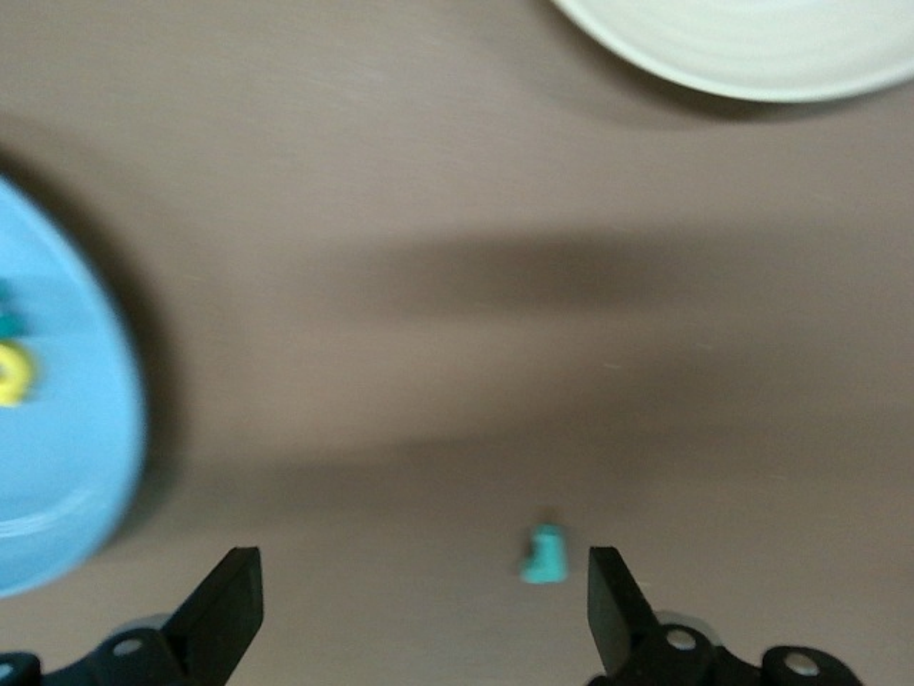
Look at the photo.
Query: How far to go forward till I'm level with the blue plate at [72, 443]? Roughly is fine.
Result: 7 centimeters.
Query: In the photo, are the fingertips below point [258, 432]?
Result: Yes.
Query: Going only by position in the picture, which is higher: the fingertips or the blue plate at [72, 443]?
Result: The blue plate at [72, 443].
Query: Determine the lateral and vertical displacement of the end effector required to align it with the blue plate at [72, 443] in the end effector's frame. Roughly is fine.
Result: Left: 15 centimeters / up: 2 centimeters.
